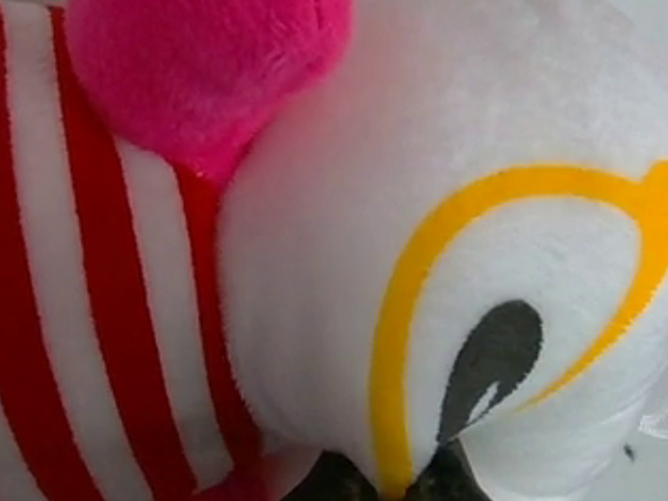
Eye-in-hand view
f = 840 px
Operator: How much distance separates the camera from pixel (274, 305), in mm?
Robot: 107 mm
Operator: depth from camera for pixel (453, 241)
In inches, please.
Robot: 4 in
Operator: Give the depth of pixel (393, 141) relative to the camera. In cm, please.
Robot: 10 cm
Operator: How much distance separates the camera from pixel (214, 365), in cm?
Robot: 11 cm
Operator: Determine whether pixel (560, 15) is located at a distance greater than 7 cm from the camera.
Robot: yes
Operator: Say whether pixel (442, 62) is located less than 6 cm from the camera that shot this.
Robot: no
